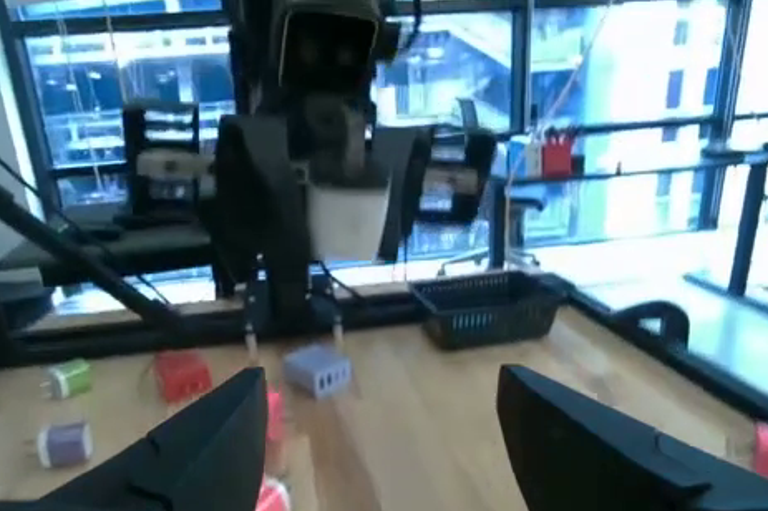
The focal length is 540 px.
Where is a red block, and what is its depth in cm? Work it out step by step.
Location: (183, 374)
Opposite edges: (158, 380), (208, 366)
Apparent size = √((208 - 158)² + (380 - 366)²) = 52 px
Physical size ≈ 5.0 cm
Distance from the camera = focal length · physical size / apparent size = 540 · 5.0 / 52 = 51.9 cm
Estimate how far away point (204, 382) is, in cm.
55.3
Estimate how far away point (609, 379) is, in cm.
52.6
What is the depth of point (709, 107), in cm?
369.7
